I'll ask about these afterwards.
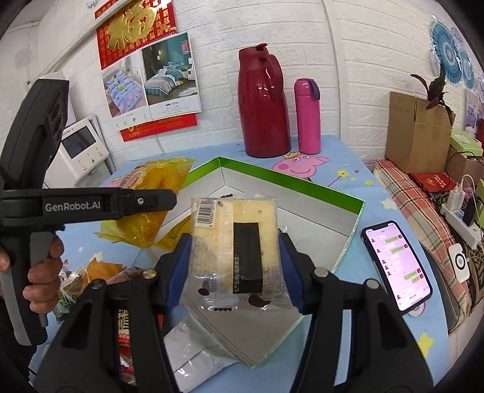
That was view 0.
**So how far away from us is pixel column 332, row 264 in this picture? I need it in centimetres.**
19.7 cm

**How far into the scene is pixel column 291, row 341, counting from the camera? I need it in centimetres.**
13.4 cm

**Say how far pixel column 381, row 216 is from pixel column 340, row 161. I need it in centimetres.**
20.3 cm

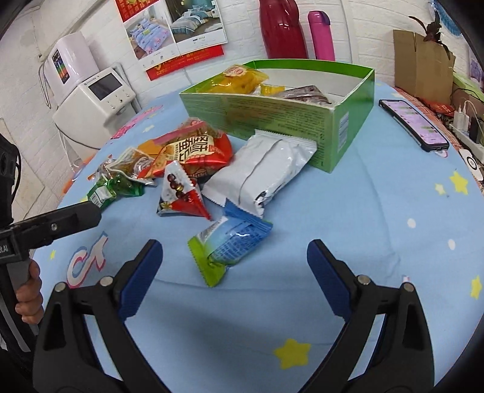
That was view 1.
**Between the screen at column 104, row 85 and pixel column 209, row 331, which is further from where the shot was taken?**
the screen at column 104, row 85

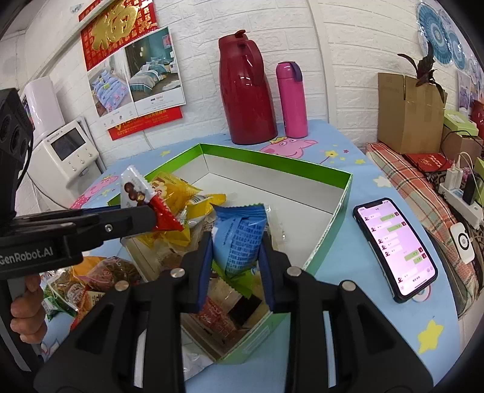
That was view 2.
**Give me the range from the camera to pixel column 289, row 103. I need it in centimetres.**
40.7 cm

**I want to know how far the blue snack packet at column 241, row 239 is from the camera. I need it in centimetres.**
10.1 cm

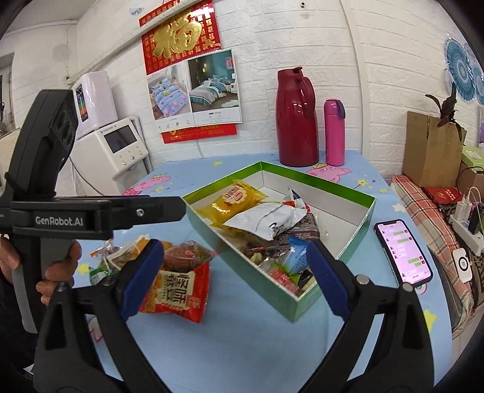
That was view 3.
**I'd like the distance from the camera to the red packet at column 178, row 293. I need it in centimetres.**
20.0 cm

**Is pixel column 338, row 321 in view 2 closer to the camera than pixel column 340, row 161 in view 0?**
yes

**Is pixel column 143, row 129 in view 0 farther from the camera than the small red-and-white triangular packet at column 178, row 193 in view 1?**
yes

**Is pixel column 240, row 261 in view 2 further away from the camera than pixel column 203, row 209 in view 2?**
no

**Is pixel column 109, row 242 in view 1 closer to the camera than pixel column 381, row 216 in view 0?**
yes

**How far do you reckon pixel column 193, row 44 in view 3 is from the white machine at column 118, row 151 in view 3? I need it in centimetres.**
54.6 cm

